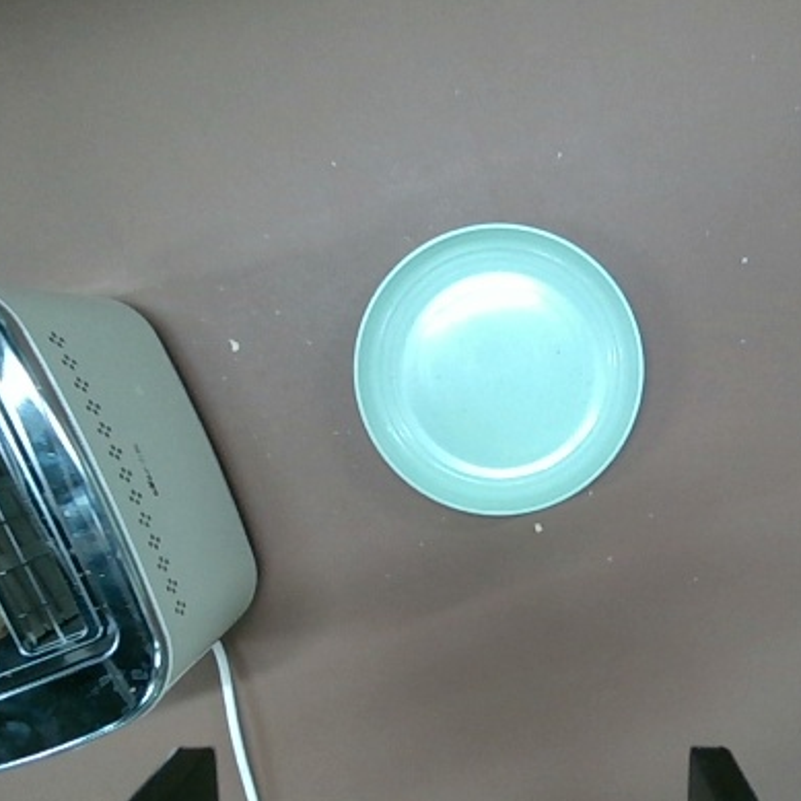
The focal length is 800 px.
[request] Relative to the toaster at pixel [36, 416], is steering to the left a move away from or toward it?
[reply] toward
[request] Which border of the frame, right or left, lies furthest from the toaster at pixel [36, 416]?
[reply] right
